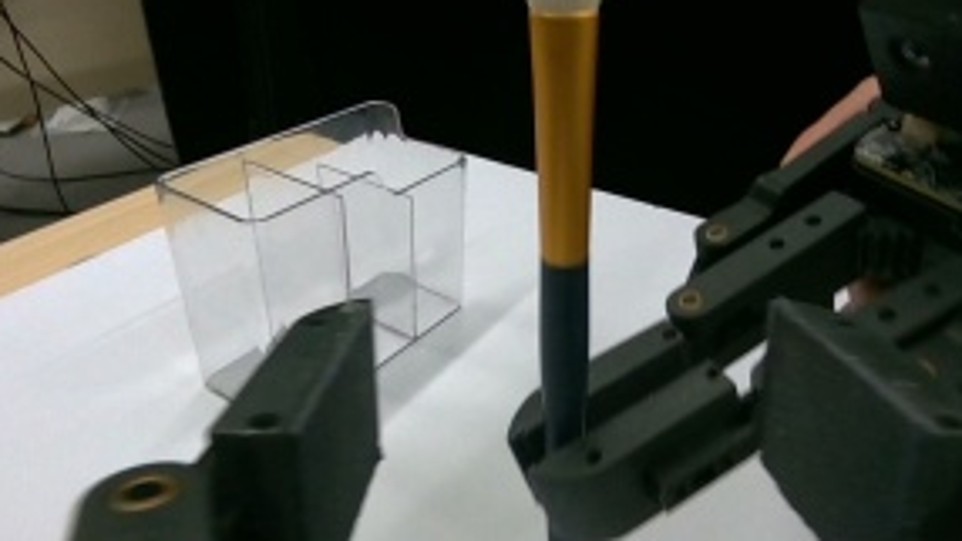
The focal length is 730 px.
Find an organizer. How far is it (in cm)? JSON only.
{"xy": [311, 216], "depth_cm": 27.3}
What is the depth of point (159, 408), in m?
0.32
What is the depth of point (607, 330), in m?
0.38
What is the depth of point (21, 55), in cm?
131.1
